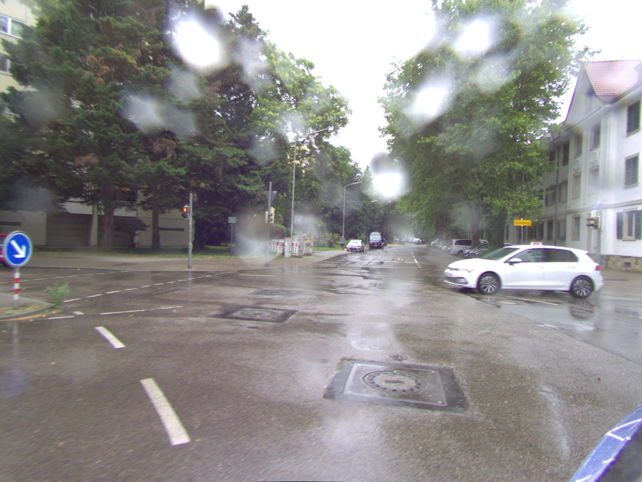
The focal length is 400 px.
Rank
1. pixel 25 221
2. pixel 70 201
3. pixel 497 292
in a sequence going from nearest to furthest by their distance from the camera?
pixel 497 292 < pixel 25 221 < pixel 70 201

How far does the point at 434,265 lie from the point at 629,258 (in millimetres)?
10972

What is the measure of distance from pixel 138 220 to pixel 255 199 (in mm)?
11126

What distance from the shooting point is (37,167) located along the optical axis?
2321cm

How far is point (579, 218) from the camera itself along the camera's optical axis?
30.6 m

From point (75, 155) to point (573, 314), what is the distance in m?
24.6

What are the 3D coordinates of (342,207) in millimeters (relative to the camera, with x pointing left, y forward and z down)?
(-3640, 70364, -5671)

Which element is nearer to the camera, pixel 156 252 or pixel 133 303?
pixel 133 303

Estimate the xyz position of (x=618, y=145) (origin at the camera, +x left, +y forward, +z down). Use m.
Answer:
(-18.26, 25.44, -5.66)

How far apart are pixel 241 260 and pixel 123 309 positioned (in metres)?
14.9

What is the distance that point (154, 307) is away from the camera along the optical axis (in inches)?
324

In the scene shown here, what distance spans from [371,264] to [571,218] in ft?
58.8

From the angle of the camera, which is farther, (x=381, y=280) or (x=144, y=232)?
(x=144, y=232)

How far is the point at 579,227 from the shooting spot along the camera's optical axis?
3064 centimetres

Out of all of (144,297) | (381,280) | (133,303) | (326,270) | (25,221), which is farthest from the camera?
(25,221)

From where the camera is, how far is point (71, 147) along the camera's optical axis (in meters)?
20.1

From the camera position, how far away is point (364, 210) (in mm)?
72060

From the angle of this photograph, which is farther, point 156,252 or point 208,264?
point 156,252

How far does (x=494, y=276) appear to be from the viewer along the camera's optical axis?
11.7 m

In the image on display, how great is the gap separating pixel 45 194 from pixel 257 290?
23.1m

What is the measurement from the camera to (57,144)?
19996 millimetres

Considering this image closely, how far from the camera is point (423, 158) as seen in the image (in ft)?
130

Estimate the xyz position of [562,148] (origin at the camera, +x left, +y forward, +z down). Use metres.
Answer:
(-20.32, 34.63, -7.49)
